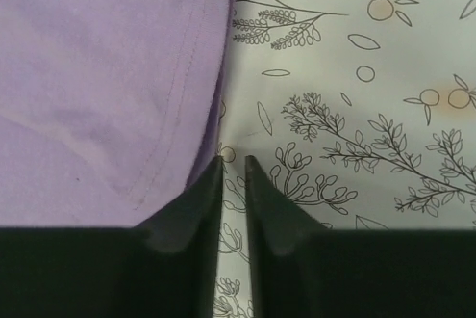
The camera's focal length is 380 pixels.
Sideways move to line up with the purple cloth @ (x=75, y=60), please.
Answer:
Left 2.9 inches
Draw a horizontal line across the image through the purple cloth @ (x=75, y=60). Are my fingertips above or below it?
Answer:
Below
